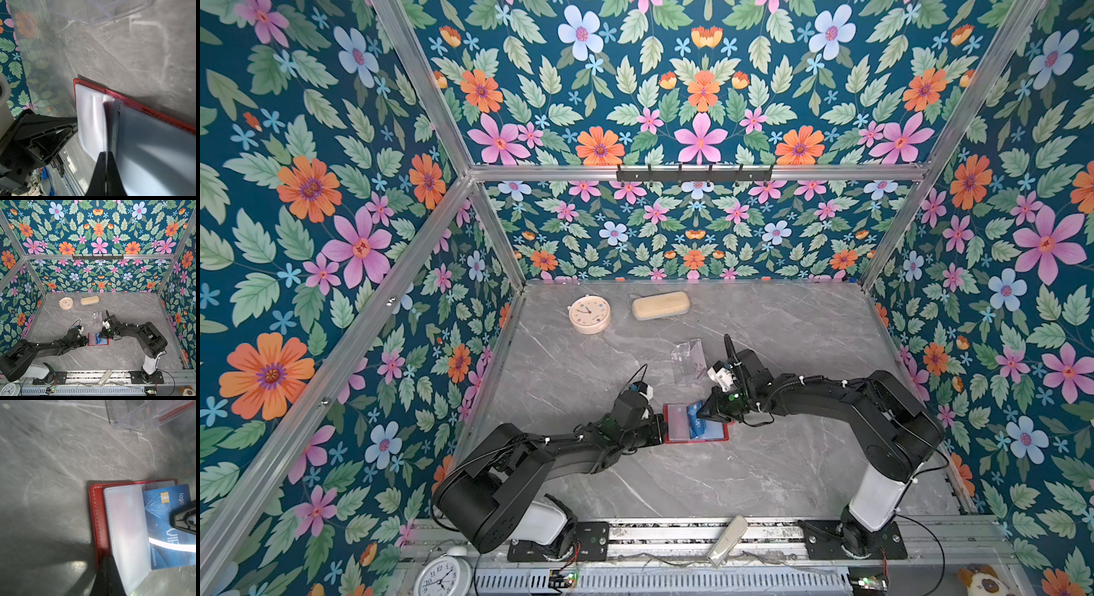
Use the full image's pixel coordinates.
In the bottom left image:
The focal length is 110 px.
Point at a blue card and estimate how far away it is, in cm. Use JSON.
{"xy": [154, 505], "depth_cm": 12.5}
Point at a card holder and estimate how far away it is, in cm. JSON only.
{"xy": [99, 519], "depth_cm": 9.6}
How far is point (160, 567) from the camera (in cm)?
12.7
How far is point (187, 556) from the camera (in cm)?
12.5
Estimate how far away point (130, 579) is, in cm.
11.1
